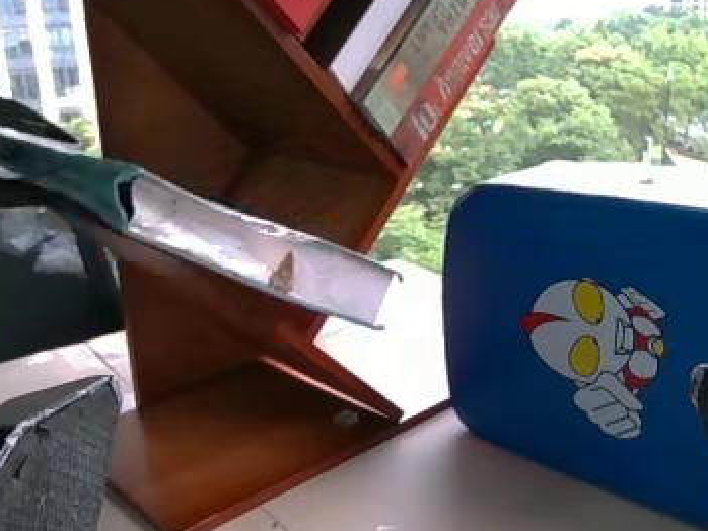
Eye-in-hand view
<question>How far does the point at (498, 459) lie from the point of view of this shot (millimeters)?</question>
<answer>The camera is 516 millimeters from the point at (498, 459).</answer>
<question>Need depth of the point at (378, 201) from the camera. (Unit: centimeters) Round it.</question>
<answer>Close to 49 centimeters.</answer>
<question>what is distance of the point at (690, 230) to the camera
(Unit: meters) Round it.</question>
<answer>Maybe 0.39 meters.</answer>
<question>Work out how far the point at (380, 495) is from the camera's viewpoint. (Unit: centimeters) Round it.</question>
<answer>The point at (380, 495) sits about 48 centimeters away.</answer>
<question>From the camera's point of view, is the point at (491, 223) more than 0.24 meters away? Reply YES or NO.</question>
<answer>YES</answer>
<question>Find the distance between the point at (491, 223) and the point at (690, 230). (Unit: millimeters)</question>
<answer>Best guess: 121 millimeters.</answer>
